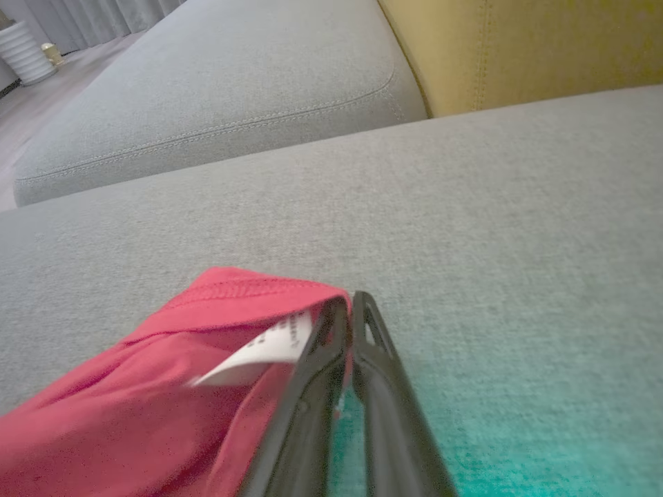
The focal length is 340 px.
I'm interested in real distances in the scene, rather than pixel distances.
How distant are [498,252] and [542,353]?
43mm

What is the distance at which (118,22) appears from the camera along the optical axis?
3.139 meters

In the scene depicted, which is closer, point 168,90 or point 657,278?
point 657,278

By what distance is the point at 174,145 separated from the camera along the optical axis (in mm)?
402

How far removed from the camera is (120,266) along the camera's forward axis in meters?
0.174

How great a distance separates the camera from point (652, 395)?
0.274ft

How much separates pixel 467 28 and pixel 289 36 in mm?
260

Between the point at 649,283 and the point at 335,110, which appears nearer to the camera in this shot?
the point at 649,283

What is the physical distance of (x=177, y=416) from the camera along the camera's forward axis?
0.087m

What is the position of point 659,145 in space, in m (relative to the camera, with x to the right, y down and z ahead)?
(0.163, -0.052, 0.161)

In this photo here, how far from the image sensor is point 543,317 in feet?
0.349

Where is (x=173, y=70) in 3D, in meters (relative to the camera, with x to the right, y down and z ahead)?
(-0.210, -0.237, 0.476)

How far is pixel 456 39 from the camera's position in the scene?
33.2cm

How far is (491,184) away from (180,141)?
356 millimetres

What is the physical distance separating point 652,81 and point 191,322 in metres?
0.421

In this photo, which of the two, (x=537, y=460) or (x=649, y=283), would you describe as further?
(x=649, y=283)

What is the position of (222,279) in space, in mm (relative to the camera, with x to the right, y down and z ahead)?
(-37, 11, 118)

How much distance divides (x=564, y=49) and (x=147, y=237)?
13.81 inches

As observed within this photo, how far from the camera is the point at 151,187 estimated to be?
249 millimetres

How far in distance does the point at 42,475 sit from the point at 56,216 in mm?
223

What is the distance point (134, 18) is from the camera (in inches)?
122.78

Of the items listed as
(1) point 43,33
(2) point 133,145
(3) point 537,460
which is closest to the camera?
(3) point 537,460

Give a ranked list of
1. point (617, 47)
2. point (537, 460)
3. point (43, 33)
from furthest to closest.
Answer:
point (43, 33), point (617, 47), point (537, 460)
